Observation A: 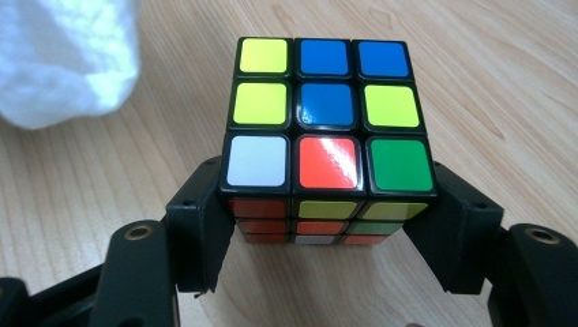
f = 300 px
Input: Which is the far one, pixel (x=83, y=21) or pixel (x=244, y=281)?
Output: Pixel (x=244, y=281).
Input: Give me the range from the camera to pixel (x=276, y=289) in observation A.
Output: 11.5 cm.
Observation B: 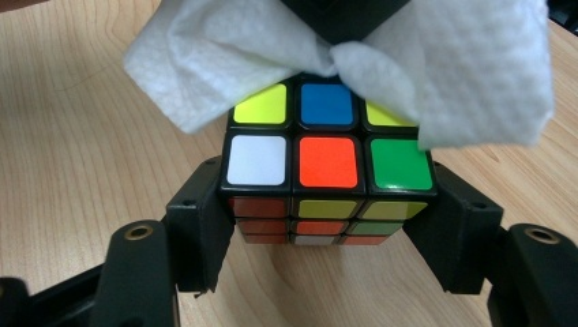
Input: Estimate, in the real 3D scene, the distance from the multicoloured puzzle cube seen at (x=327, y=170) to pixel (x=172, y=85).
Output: 6.1 cm.
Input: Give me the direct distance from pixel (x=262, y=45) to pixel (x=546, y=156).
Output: 20.7 cm.
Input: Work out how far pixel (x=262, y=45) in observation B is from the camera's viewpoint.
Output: 9.1 cm.
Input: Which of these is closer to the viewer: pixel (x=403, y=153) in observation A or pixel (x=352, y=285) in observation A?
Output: Pixel (x=403, y=153) in observation A.
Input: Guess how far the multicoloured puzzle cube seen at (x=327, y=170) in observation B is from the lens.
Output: 7.4 cm.
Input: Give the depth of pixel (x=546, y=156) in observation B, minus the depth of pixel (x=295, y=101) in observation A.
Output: 11.8 cm.
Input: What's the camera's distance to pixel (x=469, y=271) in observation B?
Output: 7.1 cm.
